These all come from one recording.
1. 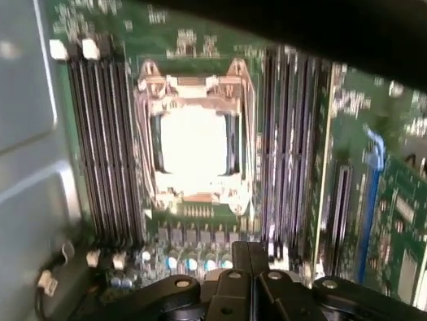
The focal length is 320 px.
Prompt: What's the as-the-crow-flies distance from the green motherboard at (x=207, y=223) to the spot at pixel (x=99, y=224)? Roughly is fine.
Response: Roughly 3 in

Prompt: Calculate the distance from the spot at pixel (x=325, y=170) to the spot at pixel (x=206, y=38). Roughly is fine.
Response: Roughly 4 in

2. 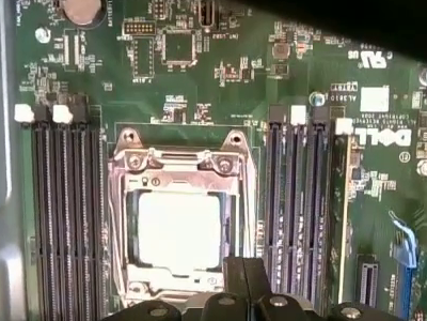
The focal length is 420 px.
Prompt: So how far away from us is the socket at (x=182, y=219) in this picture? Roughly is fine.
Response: Roughly 9 in

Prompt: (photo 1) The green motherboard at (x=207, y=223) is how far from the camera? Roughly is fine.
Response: Roughly 9 in

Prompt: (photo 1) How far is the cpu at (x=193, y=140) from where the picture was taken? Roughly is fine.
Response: Roughly 8 in

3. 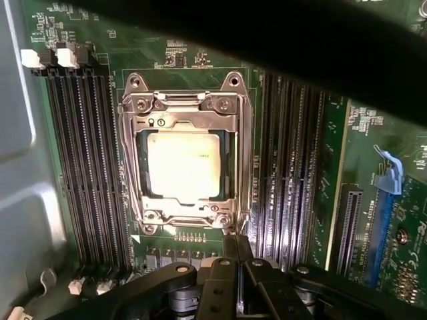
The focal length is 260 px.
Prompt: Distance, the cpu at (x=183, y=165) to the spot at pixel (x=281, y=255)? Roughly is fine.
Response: Roughly 3 in

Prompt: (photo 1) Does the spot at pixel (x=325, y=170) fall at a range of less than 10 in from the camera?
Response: Yep

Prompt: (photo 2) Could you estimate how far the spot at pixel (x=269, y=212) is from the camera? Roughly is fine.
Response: Roughly 8 in

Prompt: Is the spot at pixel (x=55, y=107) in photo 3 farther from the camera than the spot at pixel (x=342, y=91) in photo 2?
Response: Nope

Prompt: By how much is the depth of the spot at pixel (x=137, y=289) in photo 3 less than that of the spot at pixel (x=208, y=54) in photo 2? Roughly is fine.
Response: 5 in

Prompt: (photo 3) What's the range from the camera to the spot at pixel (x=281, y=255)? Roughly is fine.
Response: Roughly 7 in

